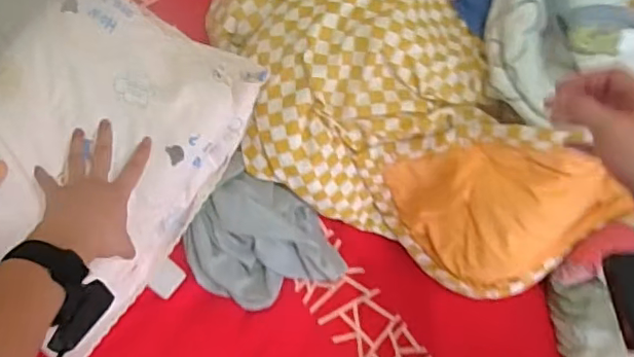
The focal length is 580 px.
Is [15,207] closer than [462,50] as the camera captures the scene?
Yes

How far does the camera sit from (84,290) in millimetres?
530

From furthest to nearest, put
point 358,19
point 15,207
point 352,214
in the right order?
point 352,214, point 358,19, point 15,207

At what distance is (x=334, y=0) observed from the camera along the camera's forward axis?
2.817 feet

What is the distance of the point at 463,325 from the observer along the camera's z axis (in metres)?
1.088

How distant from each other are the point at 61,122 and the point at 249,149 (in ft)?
0.899

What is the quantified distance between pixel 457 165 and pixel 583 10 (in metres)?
0.268

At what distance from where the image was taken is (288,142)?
845 mm

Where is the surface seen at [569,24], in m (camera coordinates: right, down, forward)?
(0.344, -0.212, 0.832)

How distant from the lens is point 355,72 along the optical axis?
854mm

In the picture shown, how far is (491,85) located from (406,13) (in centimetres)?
16.5

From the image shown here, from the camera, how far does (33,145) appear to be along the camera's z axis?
2.502 ft

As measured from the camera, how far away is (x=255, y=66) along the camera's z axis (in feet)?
2.800

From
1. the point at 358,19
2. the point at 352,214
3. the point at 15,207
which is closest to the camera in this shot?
the point at 15,207

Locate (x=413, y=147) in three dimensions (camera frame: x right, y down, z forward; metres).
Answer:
(0.148, -0.048, 0.920)

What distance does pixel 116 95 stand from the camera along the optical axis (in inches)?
30.72

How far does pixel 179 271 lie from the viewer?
878 mm

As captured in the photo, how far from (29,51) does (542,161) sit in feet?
2.405

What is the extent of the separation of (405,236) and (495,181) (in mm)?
168

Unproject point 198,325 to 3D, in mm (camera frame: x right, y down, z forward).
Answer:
(-183, 227, 890)

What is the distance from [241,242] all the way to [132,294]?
18.3 cm

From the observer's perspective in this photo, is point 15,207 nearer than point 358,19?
Yes

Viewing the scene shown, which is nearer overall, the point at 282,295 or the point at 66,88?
the point at 66,88
